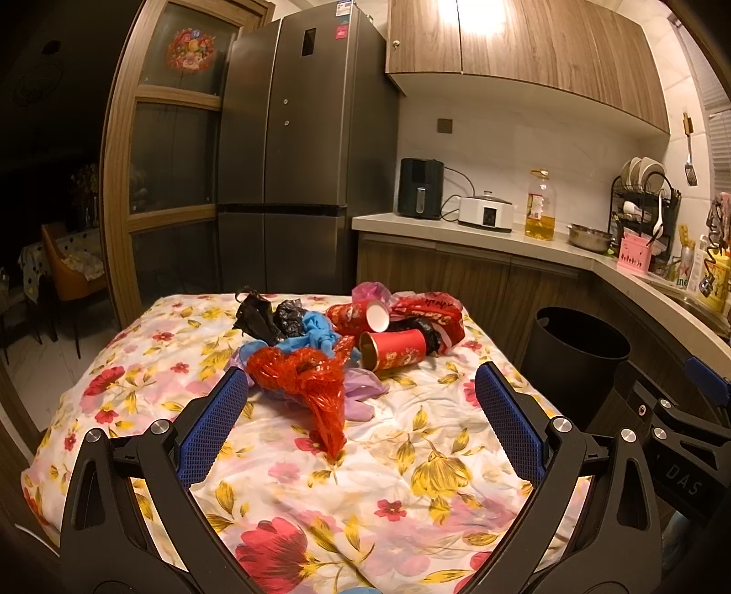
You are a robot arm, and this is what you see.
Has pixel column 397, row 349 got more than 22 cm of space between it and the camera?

Yes

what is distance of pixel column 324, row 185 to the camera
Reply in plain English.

Somewhere near 97.6 cm.

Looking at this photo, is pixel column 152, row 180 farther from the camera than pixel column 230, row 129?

No

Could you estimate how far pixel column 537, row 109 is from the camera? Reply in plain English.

About 107.3 cm from the camera.

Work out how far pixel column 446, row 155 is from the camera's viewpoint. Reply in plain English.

Depth: 137.8 cm.

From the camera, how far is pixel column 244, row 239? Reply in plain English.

120.6 cm.

